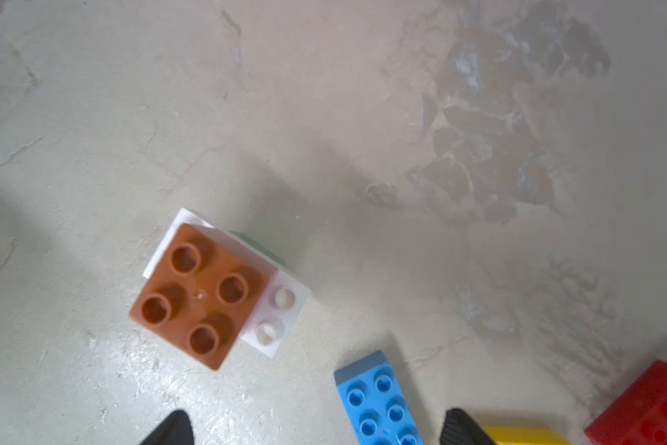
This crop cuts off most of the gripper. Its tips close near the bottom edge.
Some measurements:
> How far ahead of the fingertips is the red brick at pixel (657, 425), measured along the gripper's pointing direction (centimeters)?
roughly 6.4 cm
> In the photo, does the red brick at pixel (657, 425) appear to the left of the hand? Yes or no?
no
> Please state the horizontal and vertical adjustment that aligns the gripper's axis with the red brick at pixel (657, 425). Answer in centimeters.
18.9 cm to the right / 8.1 cm down
